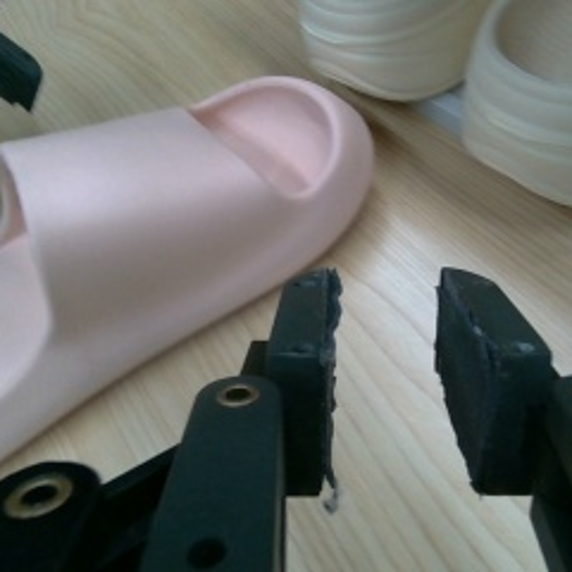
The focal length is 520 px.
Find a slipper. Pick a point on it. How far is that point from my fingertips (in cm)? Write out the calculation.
Where the fingertips would meet: pixel (385, 315), depth ≈ 11.2 cm
Slipper: pixel (175, 206), depth ≈ 18.6 cm
Ahead = object depth − fingertip depth = 18.6 − 11.2 = 7.4 cm
Right of the fingertips ≈ -7.0 cm
Down from the fingertips ≈ -3.5 cm
Total distance = √(ahead² + right² + down²) = √(7.4² + (-7.0)² + (-3.5)²) = 10.8 cm
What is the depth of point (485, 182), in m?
0.23
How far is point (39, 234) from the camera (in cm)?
16.5
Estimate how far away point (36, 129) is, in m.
0.32
